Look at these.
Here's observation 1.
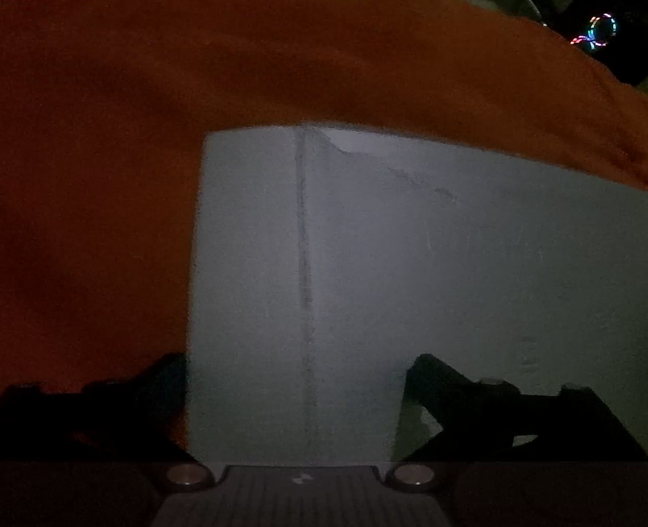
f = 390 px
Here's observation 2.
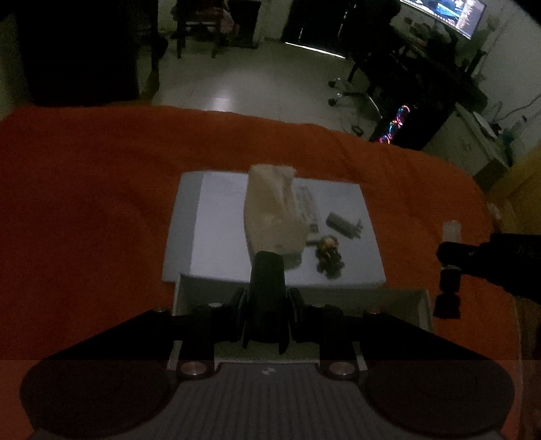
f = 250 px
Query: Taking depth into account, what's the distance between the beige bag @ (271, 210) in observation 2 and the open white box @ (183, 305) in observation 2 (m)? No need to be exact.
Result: 0.19 m
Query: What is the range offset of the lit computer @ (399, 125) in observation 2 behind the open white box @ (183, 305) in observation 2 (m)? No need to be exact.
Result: 0.89 m
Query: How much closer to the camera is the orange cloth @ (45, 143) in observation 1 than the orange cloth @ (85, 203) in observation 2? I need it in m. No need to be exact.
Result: 0.25 m
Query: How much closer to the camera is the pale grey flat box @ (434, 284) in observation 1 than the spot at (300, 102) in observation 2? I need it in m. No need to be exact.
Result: 1.42 m
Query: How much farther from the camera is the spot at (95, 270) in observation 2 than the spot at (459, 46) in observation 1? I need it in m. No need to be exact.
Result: 0.09 m
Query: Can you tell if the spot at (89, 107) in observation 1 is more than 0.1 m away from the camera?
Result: Yes
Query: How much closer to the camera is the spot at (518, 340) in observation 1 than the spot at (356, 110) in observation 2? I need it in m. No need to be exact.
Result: 1.52 m
